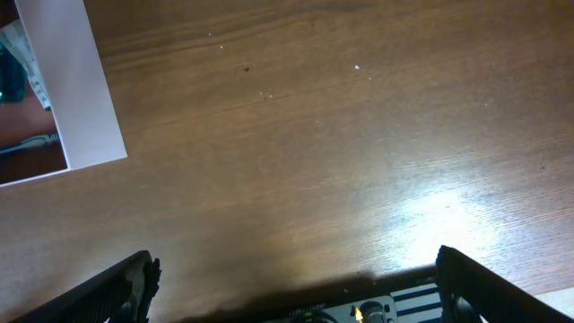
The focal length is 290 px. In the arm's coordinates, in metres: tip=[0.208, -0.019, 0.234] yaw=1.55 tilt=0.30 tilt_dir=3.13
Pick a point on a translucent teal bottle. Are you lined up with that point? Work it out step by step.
Translucent teal bottle: pixel (16, 84)
Where the gripper would land: (285, 164)
Error right in the image ~ -0.290 m
Error up in the image ~ 0.087 m
Image right, in the arm's axes = (cos(yaw), sin(yaw)) = (cos(1.55), sin(1.55)) = (0.021, 1.000)
Image up, in the arm's axes = (-sin(yaw), cos(yaw)) = (-1.000, 0.021)
Move = error right * image right + error up * image up = -0.290 * (0.021, 1.000) + 0.087 * (-1.000, 0.021) = (-0.093, -0.288) m
Goal = tip + move = (0.208, -0.019) + (-0.093, -0.288) = (0.115, -0.307) m
Distance to move = sqrt((-0.093)**2 + (-0.288)**2) = 0.303 m
Lined up (within 0.02 m)? 0.303 >= 0.02, so no
